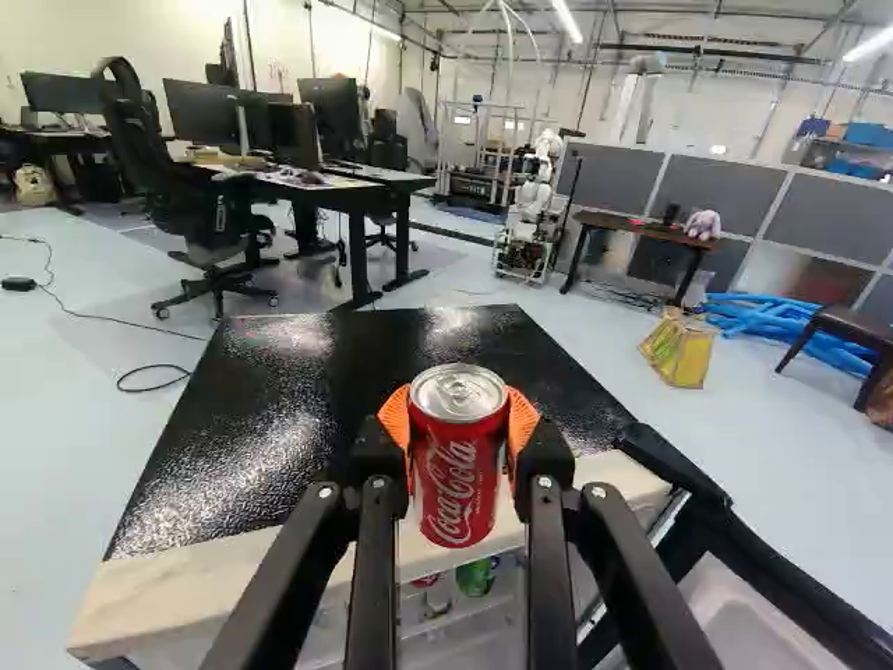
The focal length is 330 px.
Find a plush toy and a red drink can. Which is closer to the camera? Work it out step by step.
Plush toy: pixel (702, 226), depth ≈ 243.6 cm
Red drink can: pixel (456, 398), depth ≈ 17.5 cm
Comparison: 17.5 < 243.6
Closer: red drink can
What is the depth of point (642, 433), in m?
0.344
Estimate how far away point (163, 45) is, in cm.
397.1
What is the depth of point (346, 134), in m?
2.169
